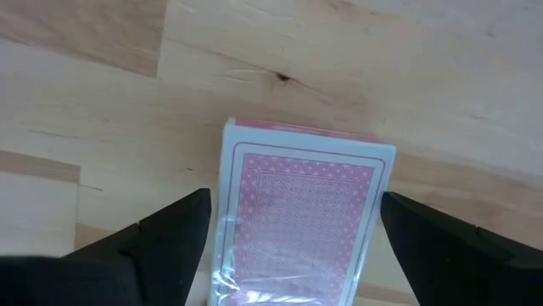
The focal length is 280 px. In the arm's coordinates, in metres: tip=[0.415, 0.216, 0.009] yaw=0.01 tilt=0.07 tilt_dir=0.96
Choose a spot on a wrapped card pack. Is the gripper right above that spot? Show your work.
Wrapped card pack: pixel (299, 223)
Spot straight below the gripper: (298, 201)
Gap right in the image ≈ 0.000 m
Gap up in the image ≈ -0.009 m
Image right, in the arm's axes = (cos(yaw), sin(yaw)) = (cos(0.01), sin(0.01)) = (1.000, 0.010)
Image up, in the arm's axes = (-sin(yaw), cos(yaw)) = (-0.010, 1.000)
Move = gap right × image right + gap up × image up = 0.000 × (1.000, 0.010) + (-0.009) × (-0.010, 1.000) = (0.000, -0.009) m
New position = tip + move = (0.415, 0.216) + (0.000, -0.009) = (0.415, 0.207) m
Length of the move = √(0.000² + (-0.009)²) = 0.009 m
Lined up (within 0.02 m)? 0.009 < 0.02, so yes
